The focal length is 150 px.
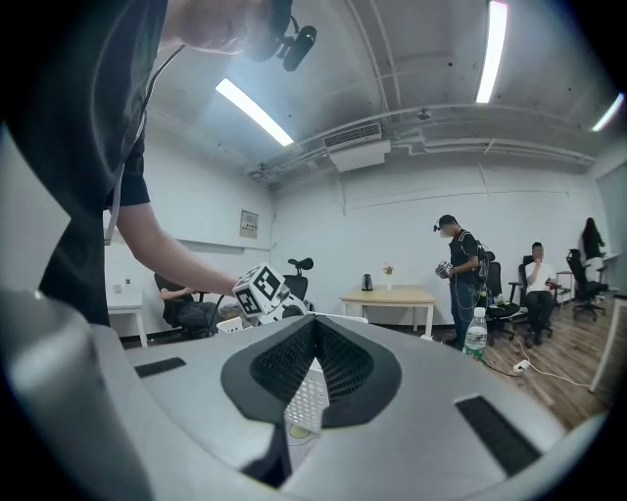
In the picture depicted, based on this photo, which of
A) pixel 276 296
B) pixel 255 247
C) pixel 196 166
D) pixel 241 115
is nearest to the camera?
pixel 276 296

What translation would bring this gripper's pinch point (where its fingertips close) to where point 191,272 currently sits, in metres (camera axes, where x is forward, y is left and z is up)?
(0.143, 0.255, -0.004)

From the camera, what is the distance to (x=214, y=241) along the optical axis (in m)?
2.30

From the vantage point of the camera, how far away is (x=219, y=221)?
2408 mm

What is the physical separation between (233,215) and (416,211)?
3371mm

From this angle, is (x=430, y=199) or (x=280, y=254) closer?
(x=430, y=199)

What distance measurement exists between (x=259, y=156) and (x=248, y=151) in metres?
0.23

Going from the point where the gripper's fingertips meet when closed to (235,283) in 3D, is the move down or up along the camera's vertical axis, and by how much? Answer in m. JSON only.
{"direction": "down", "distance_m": 0.030}

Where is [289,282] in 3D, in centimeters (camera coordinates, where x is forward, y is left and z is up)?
(160.5, 31.1, -41.7)

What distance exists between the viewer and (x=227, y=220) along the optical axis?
2.56 m

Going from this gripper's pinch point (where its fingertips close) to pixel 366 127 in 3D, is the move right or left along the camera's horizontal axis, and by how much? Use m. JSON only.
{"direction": "right", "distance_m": 0.720}

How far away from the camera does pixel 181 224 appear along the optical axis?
5.877 feet

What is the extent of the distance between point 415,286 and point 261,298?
7.886 feet

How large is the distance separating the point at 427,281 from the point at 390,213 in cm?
129.2

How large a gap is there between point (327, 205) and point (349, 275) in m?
1.44

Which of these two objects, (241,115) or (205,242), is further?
(205,242)

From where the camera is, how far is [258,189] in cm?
324.7

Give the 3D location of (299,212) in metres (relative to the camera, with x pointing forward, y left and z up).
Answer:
(3.270, 0.407, 0.732)

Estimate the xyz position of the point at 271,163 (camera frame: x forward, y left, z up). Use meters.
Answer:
(2.845, 0.971, 1.738)

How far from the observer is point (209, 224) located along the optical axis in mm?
2215

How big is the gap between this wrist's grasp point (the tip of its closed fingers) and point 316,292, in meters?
2.90

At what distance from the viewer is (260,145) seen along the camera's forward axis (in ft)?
7.61

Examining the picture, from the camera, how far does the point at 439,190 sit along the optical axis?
201.7 centimetres

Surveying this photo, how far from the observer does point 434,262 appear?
199.5 cm

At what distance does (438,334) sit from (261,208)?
4269mm

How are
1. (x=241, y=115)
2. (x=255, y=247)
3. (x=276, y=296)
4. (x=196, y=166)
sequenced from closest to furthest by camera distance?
1. (x=276, y=296)
2. (x=241, y=115)
3. (x=196, y=166)
4. (x=255, y=247)
